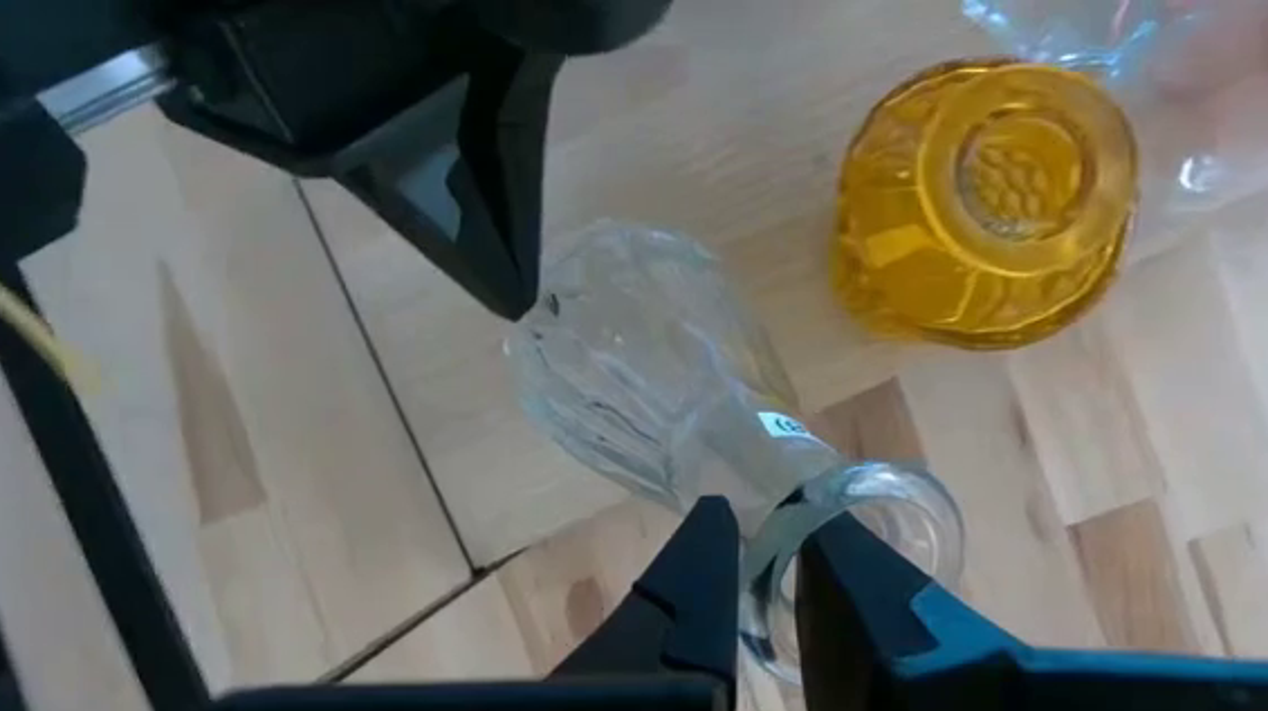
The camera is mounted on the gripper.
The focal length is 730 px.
Let's figure out how wide the yellow vase @ (988, 202) is. Measure in inches. Just the number.

2.6

How far is the yellow vase @ (988, 202) from where the picture was taken, in inches? Just the number.

6.2

